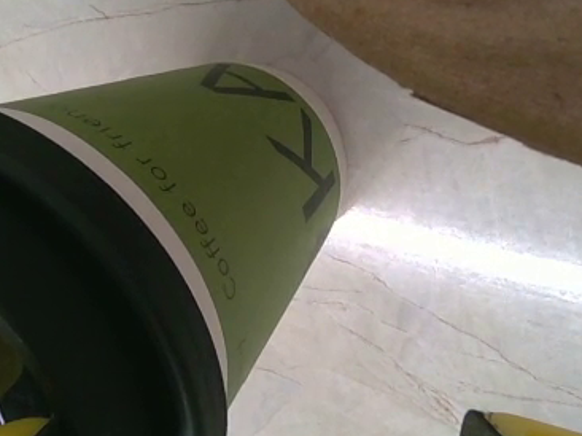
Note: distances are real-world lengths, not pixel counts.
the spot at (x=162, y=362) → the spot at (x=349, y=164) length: 109 millimetres.
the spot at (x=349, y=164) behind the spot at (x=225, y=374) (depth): 83 millimetres.
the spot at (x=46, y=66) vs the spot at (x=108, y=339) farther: The spot at (x=46, y=66).
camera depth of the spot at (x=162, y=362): 90 millimetres.
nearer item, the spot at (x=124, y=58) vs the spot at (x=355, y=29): The spot at (x=355, y=29).
